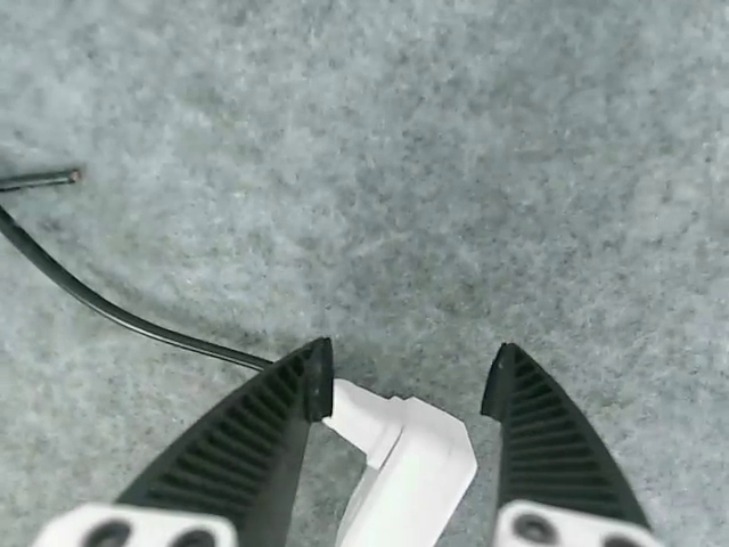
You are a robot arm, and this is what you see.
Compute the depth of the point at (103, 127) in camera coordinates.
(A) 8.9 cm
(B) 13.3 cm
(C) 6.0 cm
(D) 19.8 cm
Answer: (B) 13.3 cm
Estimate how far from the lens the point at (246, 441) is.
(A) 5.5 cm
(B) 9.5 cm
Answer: (B) 9.5 cm
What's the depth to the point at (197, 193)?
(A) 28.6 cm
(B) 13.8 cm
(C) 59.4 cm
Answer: (B) 13.8 cm
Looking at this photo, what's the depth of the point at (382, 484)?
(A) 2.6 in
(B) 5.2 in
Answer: (B) 5.2 in
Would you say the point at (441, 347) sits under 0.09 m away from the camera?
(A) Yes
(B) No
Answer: (B) No
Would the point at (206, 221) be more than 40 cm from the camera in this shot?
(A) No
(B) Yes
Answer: (A) No
